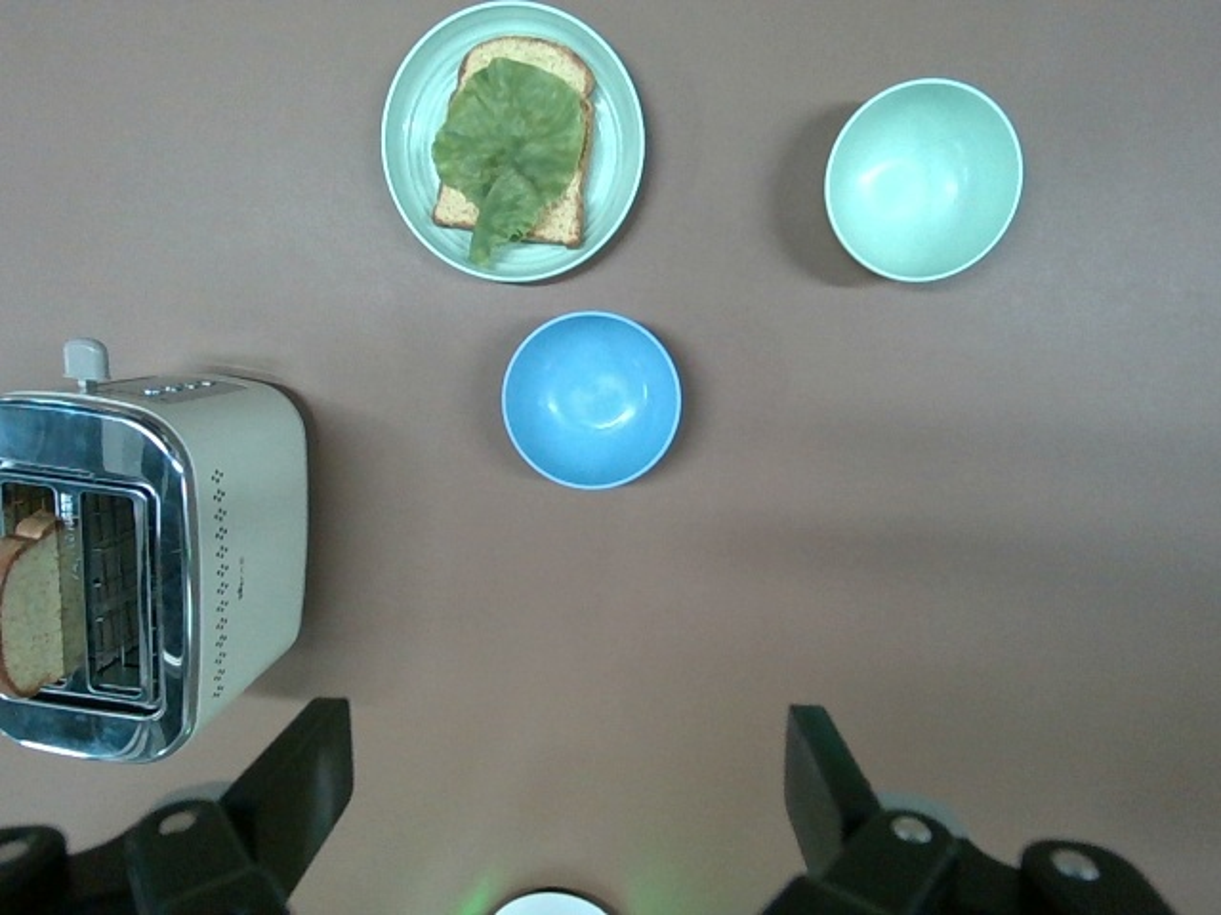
Wider than 26 cm? I mean the blue bowl at 592,395. (Y/N) Answer: N
Wider than 30 cm? I mean the green bowl at 926,161. (Y/N) Answer: N
Distance of the green bowl at 926,161 from the lens? Tell me briefly. Answer: The range from the camera to the green bowl at 926,161 is 54.8 cm.
